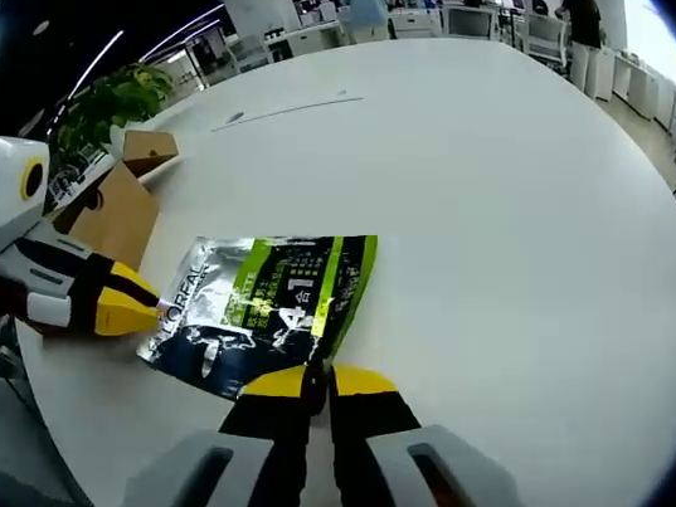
> how far apart point [112, 108] and point [198, 266]
a. 33.7 cm
b. 65.7 cm
c. 128.0 cm
b. 65.7 cm
> Is point [463, 344] further away from the camera than point [198, 266]?
a. Yes
b. No
b. No
> Range to point [417, 366]?
a. 8.1 cm
b. 5.3 cm
c. 12.3 cm
c. 12.3 cm
> How far away does point [482, 295] sit from the point where this was shot?
a. 47.2 cm
b. 25.4 cm
c. 87.7 cm
d. 13.6 cm
d. 13.6 cm
> Tell me the distance from the camera to point [202, 214].
a. 64.5 cm
b. 25.1 cm
c. 40.3 cm
b. 25.1 cm
> Can you tell how far point [112, 108] is from the camera?
a. 21.0 cm
b. 42.8 cm
b. 42.8 cm
> Between point [202, 214] and point [300, 127], what's the distance?
a. 35.9 cm
b. 17.1 cm
b. 17.1 cm
